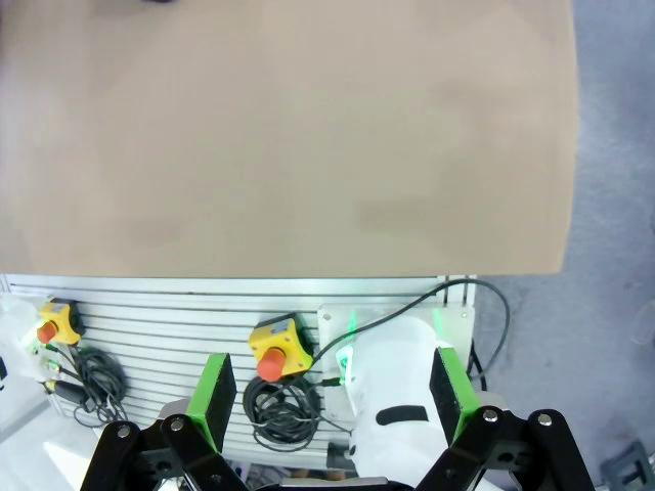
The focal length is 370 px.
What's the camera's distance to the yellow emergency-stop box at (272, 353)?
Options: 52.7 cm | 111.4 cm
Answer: 52.7 cm
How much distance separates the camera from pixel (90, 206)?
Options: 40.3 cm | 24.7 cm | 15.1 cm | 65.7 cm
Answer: 40.3 cm
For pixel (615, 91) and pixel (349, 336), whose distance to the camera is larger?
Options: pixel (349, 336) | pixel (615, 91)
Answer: pixel (615, 91)
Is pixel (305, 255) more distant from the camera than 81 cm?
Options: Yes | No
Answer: No
